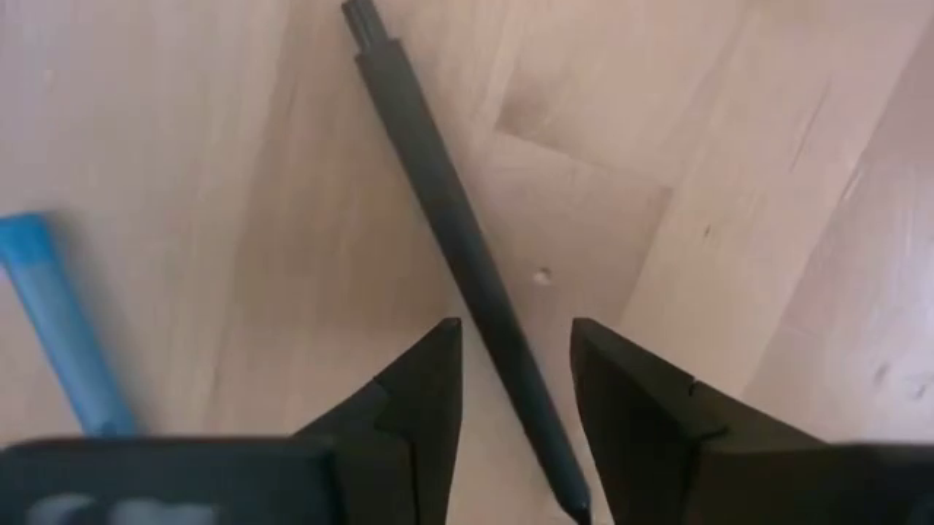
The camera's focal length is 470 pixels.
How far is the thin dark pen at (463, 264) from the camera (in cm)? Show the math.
True size ≈ 1.0 cm
Opposite edges: (449, 271), (489, 252)
Apparent size = sqrt((489 - 449)^2 + (271 - 252)^2) = 44 px
Depth = focal length * true size / apparent size = 470 * 1.0 / 44 = 10.7 cm
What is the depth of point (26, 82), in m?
0.086
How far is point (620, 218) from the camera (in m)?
0.113
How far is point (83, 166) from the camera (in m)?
0.091
